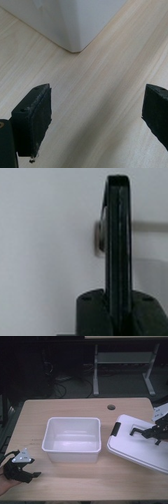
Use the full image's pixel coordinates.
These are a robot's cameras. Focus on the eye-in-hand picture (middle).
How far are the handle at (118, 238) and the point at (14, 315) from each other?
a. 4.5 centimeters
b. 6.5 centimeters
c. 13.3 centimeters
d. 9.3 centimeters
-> a. 4.5 centimeters
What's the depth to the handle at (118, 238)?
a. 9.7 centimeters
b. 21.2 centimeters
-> a. 9.7 centimeters
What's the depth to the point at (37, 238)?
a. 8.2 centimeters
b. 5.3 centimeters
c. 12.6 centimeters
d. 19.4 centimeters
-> c. 12.6 centimeters
